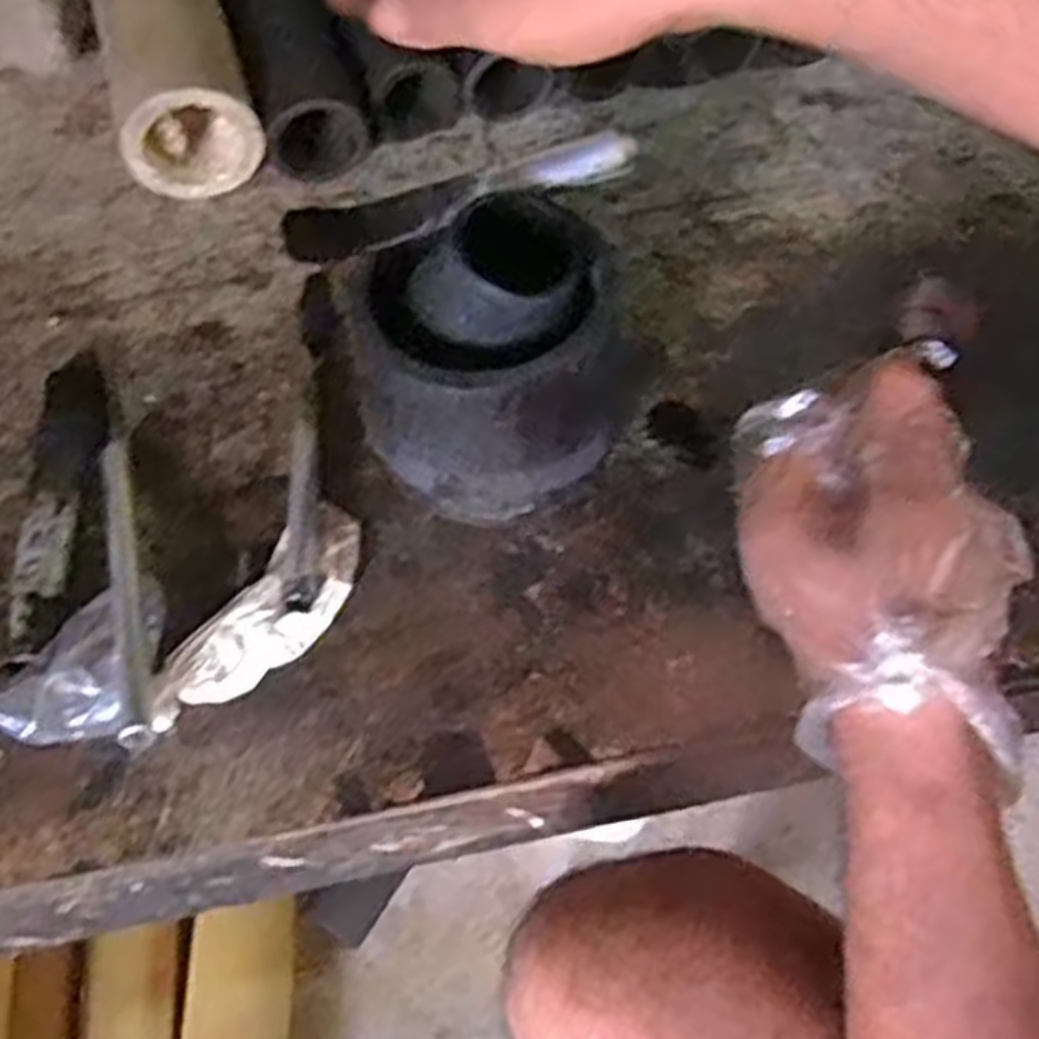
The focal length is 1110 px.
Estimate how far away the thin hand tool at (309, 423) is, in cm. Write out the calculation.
Edges: (316, 272), (298, 613)
Actual size across the view ≈ 15.5 cm
Size in pixels = √((316 - 298)² + (613 - 272)²) = 341 px
Distance = focal length × actual size / size in pixels = 1110 × 15.5 / 341 = 50.5 cm
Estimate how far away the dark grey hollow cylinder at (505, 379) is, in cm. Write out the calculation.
Edges: (489, 196), (487, 525)
Actual size across the view ≈ 13.4 cm
Size in pixels = √((489 - 487)² + (525 - 196)²) = 329 px
Distance = focal length × actual size / size in pixels = 1110 × 13.4 / 329 = 45.2 cm
